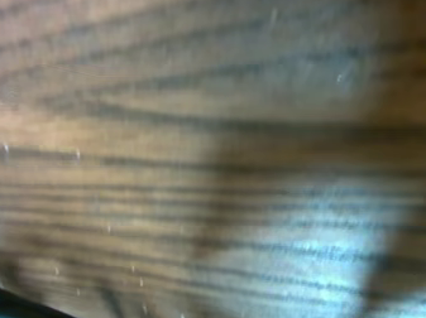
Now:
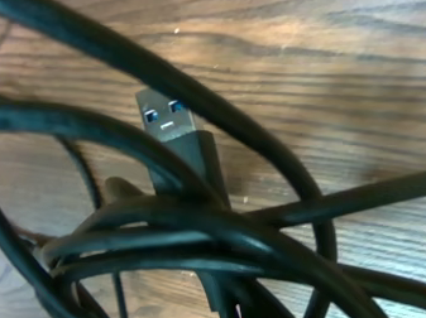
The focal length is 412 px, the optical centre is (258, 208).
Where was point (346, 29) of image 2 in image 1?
[77, 121]
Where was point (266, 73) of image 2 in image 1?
[0, 184]
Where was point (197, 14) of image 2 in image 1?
out of view
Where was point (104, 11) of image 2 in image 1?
out of view
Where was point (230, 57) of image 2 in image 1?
out of view
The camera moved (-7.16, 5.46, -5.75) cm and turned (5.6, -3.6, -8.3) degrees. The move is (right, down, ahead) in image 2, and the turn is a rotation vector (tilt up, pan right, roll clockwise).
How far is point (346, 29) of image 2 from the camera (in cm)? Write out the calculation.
Match in image 1: (77, 121)
Lens distortion: small
Corrected for the turn = (77, 121) rotated by (-5.6, 3.6, 8.3) degrees = (121, 142)
Disparity in x = 121 − 346 = -225 px
Pixels from centre = 121 − 258 = -137 px
Depth = (focal length × move right − pixels from centre × move ahead) / disparity = (412 × (-7.16) − (-137) × (-5.75)) / (-225) = (-2949.92 − 787.75) / (-225) = -3737.67 / (-225) = 16.6 cm
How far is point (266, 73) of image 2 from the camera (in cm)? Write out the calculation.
Match in image 1: (0, 184)
Lens distortion: small
Corrected for the turn = (0, 184) rotated by (-5.6, 3.6, 8.3) degrees = (39, 191)
Disparity in x = 39 − 266 = -227 px
Pixels from centre = 39 − 258 = -219 px
Depth = (focal length × move right − pixels from centre × move ahead) / disparity = (412 × (-7.16) − (-219) × (-5.75)) / (-227) = (-2949.92 − 1259.25) / (-227) = -4209.17 / (-227) = 18.5 cm
